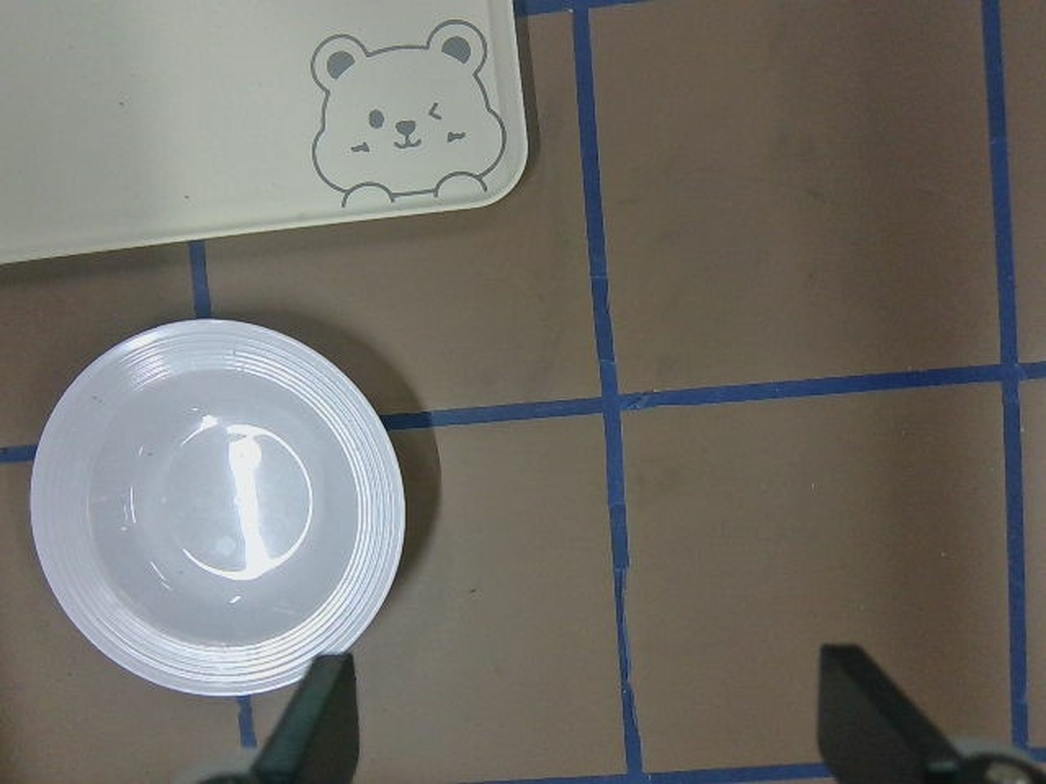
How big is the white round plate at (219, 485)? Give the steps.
Actual span ≈ 22.7 cm
Opposite edges: (217, 320), (217, 694)
Span in the image = 694 - 320 = 374 px
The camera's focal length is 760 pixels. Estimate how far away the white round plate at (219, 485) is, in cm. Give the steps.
Distance = focal length · actual span / span in the image = 760 · 22.7 / 374 = 46.1 cm
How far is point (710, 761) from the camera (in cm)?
48.4
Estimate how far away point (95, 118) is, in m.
0.462
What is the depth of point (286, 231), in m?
0.465
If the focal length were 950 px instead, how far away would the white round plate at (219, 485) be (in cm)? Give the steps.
Distance = focal length · actual span / span in the image = 950 · 22.7 / 374 = 57.7 cm
